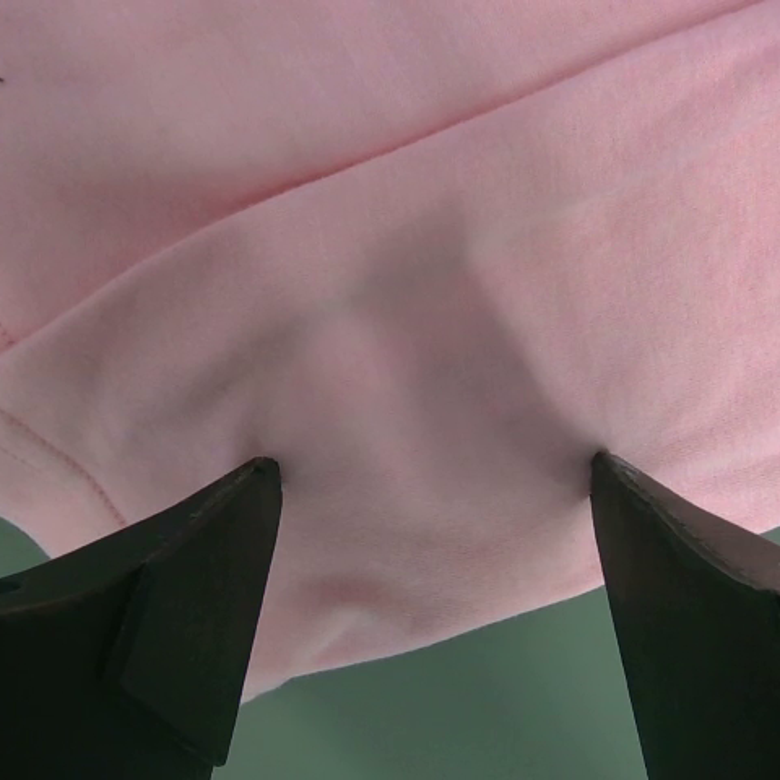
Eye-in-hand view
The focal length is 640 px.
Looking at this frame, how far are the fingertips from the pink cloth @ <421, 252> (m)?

0.052

